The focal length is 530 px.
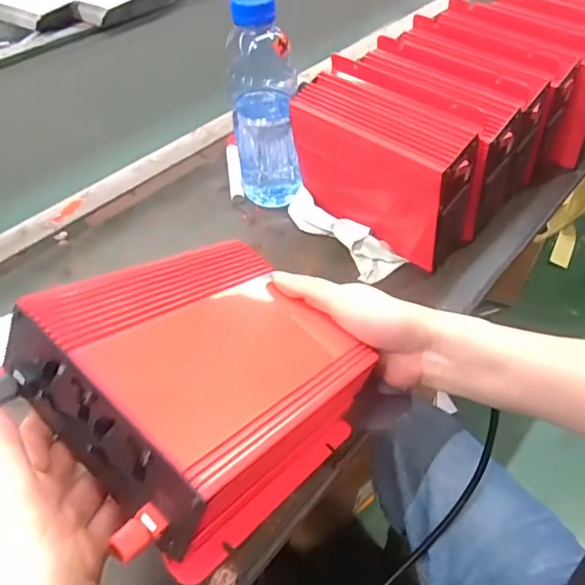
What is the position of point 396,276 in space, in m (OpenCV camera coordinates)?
(0.104, -0.016, 0.526)

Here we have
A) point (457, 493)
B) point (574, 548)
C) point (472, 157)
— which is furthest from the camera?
point (457, 493)

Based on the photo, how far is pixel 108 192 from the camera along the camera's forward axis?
62.3cm

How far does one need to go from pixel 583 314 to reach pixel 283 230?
116.2 cm

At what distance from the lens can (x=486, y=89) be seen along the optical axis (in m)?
0.477

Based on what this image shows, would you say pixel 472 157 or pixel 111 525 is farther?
pixel 472 157

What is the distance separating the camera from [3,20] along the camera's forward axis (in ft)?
3.028

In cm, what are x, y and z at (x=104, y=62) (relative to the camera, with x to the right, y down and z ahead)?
(-31.0, -38.1, 91.1)

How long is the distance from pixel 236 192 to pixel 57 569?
0.464 meters

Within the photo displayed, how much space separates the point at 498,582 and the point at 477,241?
0.334 m

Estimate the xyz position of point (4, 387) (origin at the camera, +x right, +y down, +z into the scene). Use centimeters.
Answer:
(-14.6, 4.9, 27.7)

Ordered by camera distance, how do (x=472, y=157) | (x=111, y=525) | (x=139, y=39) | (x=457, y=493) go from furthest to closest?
(x=139, y=39)
(x=457, y=493)
(x=472, y=157)
(x=111, y=525)

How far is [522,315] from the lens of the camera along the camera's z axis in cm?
141.0

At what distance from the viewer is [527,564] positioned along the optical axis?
1.575ft

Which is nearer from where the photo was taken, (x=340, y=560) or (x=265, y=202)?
(x=265, y=202)

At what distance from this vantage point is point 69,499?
0.898ft

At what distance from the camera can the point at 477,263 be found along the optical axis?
1.801 feet

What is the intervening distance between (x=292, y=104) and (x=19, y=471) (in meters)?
0.390

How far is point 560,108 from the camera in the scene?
0.569 m

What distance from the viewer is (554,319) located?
4.641 feet

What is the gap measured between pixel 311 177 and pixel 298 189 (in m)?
0.032

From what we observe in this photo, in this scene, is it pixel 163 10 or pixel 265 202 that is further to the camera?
pixel 163 10

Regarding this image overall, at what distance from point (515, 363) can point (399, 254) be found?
0.212m
